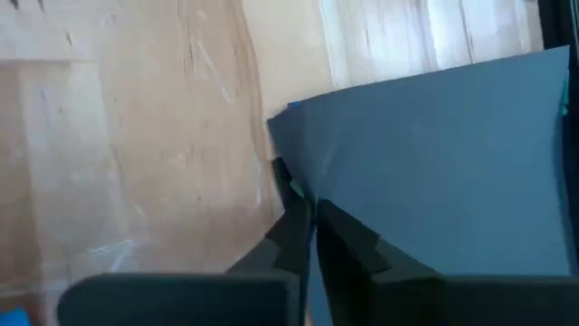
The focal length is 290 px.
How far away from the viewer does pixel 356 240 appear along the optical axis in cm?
7.1

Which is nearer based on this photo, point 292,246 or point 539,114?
point 292,246

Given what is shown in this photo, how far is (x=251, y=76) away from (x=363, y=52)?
0.211 ft

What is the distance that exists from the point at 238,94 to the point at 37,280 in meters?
0.08

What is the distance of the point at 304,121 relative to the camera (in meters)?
0.12

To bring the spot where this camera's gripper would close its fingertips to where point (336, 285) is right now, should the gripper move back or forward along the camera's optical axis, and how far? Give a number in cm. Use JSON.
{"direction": "back", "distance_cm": 3.3}

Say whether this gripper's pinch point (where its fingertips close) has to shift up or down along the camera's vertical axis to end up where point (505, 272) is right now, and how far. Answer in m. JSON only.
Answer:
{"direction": "down", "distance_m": 0.053}

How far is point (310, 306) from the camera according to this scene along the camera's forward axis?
0.11 metres

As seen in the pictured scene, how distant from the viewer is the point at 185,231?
9.3 centimetres

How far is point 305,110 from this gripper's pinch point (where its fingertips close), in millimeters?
42

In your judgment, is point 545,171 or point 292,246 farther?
point 545,171

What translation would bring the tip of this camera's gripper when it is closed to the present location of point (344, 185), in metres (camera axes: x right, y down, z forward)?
(0.014, -0.009, 0.018)

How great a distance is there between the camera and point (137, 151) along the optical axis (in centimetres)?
8.7

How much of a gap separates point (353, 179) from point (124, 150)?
3.52 inches

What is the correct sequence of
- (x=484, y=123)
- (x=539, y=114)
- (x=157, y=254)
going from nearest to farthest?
(x=157, y=254) → (x=484, y=123) → (x=539, y=114)

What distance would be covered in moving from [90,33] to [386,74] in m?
0.13

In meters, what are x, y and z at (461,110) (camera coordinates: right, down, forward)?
(0.108, -0.033, 0.181)

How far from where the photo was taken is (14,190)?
0.07 meters

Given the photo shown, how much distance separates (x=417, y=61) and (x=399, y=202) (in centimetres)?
8.2

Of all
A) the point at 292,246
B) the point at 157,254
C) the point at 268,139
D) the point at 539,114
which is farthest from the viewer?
the point at 539,114

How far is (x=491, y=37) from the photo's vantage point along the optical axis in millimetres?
219

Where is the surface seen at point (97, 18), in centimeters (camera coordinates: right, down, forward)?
(-5.5, -4.2, 8.4)

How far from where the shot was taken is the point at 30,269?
0.07 metres

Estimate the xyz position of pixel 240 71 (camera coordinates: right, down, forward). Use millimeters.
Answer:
(-17, -34, 107)

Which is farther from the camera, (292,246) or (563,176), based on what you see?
(563,176)

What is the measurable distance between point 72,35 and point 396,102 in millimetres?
134

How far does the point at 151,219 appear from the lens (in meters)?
0.09
